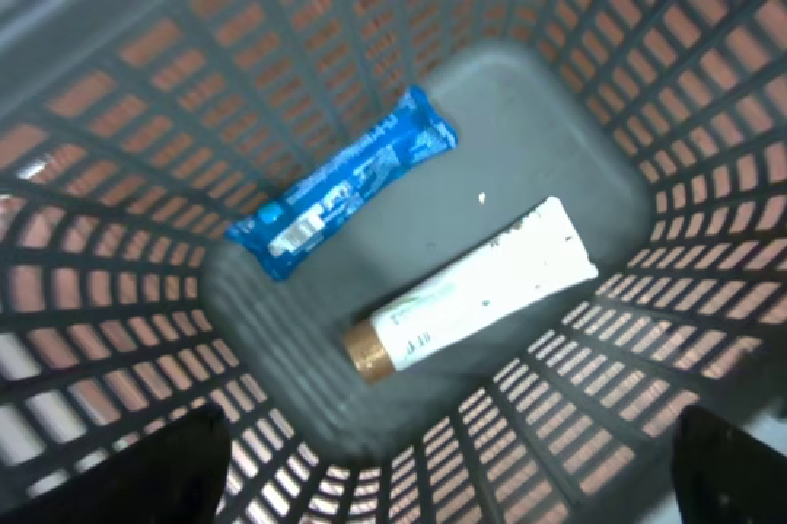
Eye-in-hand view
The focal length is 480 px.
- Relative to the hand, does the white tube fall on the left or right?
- Right, that's it.
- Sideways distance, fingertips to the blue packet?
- Around 3.2 inches to the left.
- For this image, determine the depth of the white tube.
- Somewhere near 14.9 inches.
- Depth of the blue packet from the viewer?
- It's 14.6 inches away.
